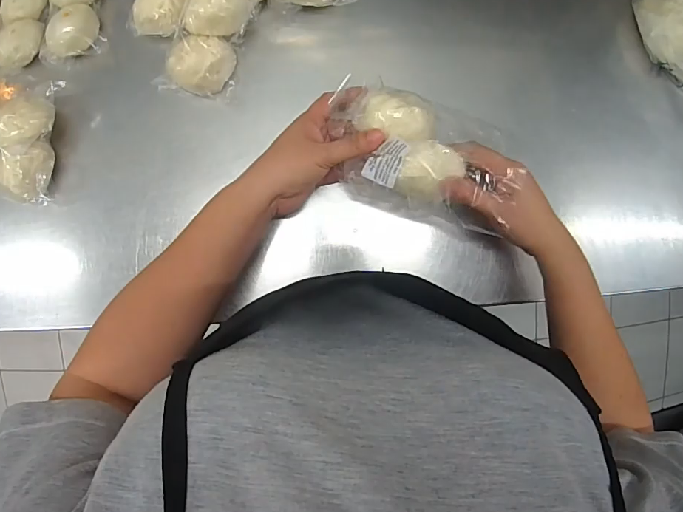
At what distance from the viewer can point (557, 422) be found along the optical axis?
171 mm

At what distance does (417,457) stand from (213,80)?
1.218 feet

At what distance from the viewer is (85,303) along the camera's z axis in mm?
416

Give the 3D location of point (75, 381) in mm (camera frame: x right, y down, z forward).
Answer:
(-186, 85, 269)

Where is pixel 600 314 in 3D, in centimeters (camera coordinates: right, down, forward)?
(21.6, 4.5, 33.3)

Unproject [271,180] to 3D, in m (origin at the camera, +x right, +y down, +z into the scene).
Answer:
(-0.054, -0.059, 0.348)

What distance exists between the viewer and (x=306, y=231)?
2.988 feet

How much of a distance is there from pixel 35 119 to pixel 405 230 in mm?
759

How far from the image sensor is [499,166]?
35.2 cm

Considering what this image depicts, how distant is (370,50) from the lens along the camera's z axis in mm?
1191

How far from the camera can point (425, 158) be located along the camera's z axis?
0.349 metres

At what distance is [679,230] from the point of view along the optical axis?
17.56 inches

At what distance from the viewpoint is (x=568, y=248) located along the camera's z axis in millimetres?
348

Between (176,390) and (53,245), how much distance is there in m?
0.340

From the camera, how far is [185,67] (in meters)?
0.382
